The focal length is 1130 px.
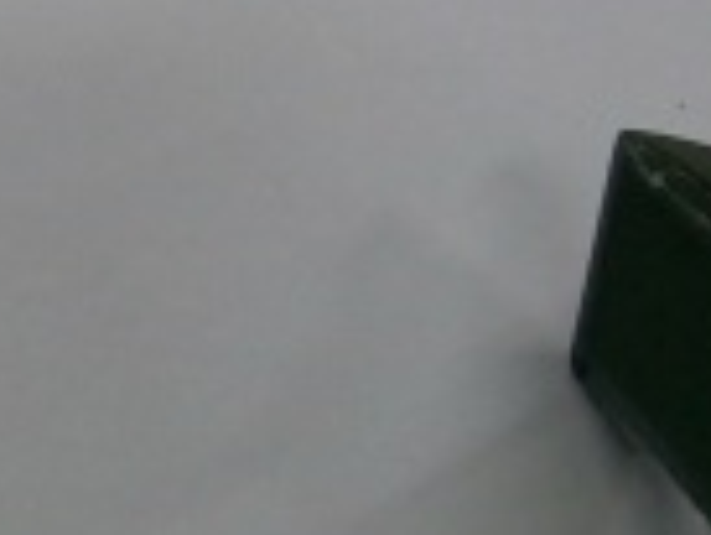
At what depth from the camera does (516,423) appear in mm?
112

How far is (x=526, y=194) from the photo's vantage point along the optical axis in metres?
0.13

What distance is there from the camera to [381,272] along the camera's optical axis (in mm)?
117

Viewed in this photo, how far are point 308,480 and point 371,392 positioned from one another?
0.036 feet

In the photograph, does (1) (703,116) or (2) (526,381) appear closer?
(2) (526,381)

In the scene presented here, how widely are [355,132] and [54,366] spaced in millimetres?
43

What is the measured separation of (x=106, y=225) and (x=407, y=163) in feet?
0.11

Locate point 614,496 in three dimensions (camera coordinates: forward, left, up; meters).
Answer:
(0.111, -0.022, -0.020)

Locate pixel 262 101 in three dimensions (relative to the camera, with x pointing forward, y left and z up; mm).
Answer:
(124, 10, 18)

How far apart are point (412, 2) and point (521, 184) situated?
0.03 m

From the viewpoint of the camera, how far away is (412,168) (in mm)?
124

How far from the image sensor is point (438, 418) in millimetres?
110

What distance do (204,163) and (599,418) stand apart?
0.148ft

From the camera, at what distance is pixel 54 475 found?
98 millimetres

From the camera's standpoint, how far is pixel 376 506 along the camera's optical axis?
104 mm

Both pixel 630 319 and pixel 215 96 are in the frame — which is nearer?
pixel 630 319

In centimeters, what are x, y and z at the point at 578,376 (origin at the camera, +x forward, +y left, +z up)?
(11.6, -2.0, -1.0)

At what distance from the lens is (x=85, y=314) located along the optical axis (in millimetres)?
106

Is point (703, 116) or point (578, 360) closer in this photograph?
point (578, 360)

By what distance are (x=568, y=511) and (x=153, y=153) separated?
5.2cm

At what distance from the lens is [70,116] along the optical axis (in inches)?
4.63
